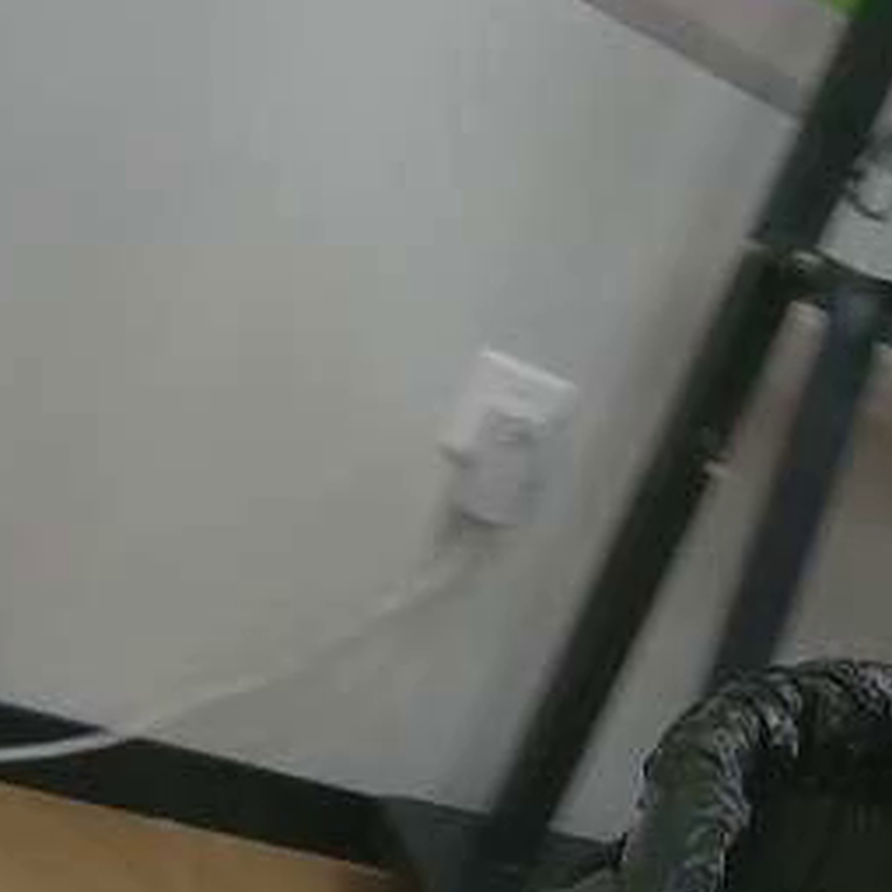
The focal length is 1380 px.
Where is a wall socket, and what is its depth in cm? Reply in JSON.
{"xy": [508, 414], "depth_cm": 105.2}
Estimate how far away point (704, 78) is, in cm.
103.1
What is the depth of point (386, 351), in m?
1.016
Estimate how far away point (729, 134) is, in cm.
105.2
